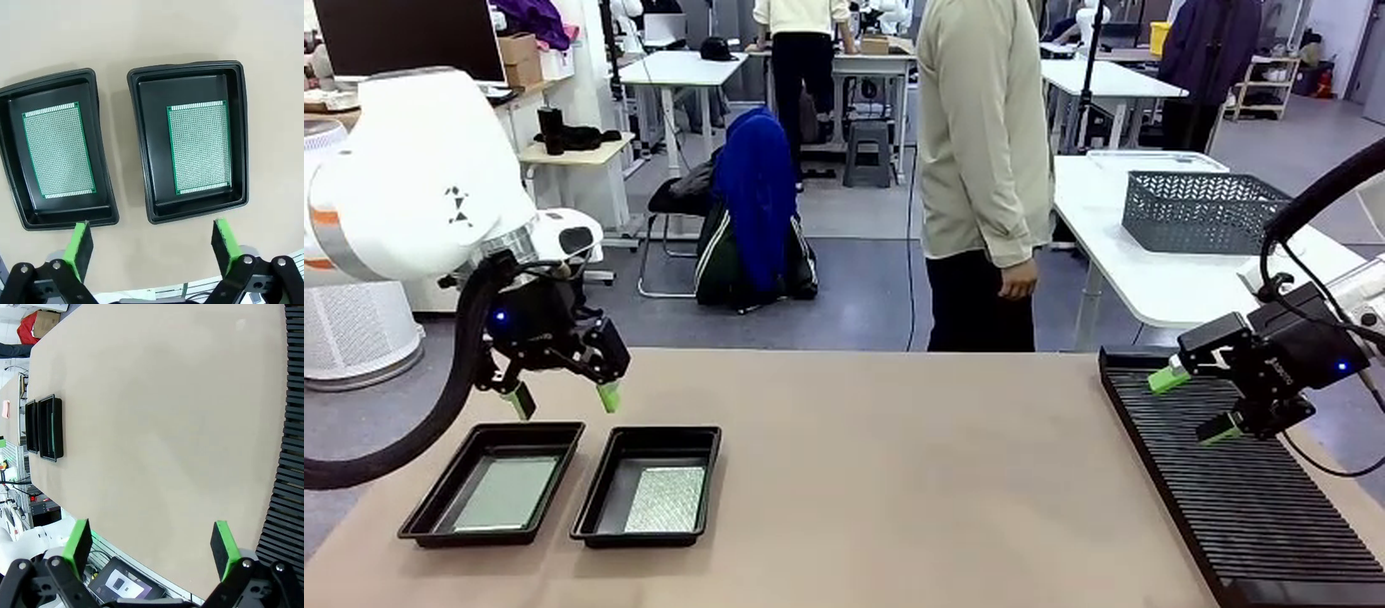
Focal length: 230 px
Measured from the camera, the farther of point (137, 329) and point (205, 488) is point (137, 329).
The camera sees point (107, 452) at a depth of 46 centimetres.
The distance between the lens and point (209, 457) is 30 centimetres.
Measured from the camera, point (278, 382) is 22 centimetres away.
Between point (163, 569) and point (56, 491), the nearer to the camera turns out to be point (163, 569).
Between point (205, 488) and point (163, 569), the distance is 19 centimetres.
